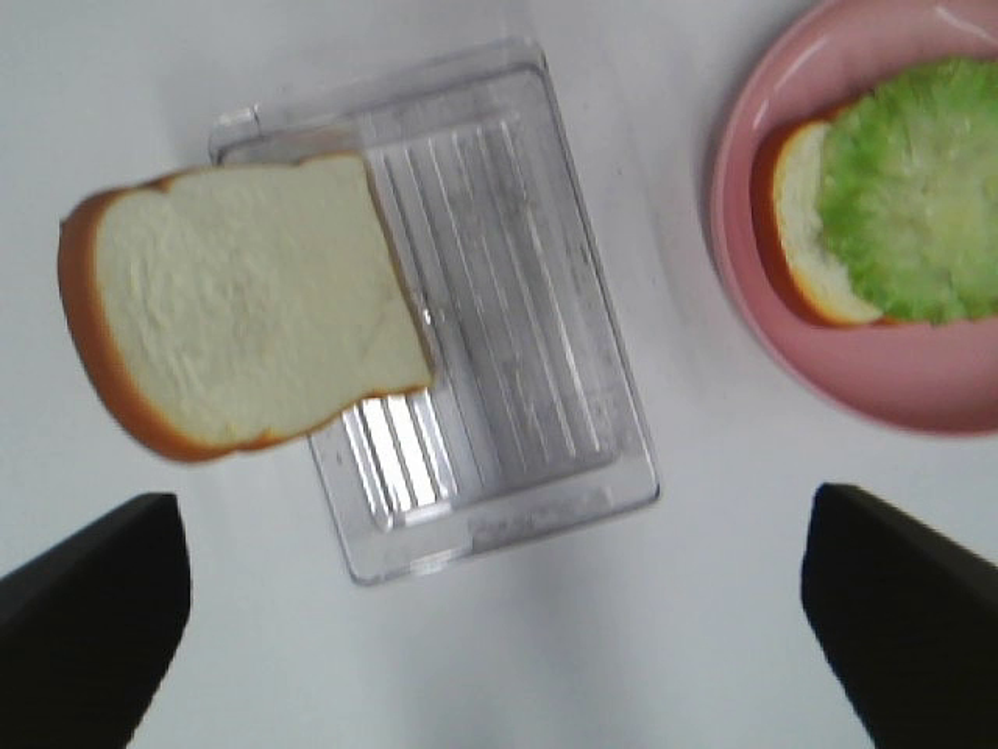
From the tips of the fingers, how far forward along the approach axis is the crust at pixel (130, 406)?
=> Approx. 10.9 centimetres.
Is the gripper's aim off the crust at pixel (130, 406) by no more than 4.8 centimetres? Answer yes or no.
=> No
does the bread slice at pixel (234, 300) fall within 8 centimetres of gripper tips
Answer yes or no.
=> No
gripper pushed 40 centimetres where it points... still short of the pink plate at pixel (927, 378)? Answer yes or no.
=> No
Whether the pink plate is to the gripper's right. Answer yes or no.
=> Yes
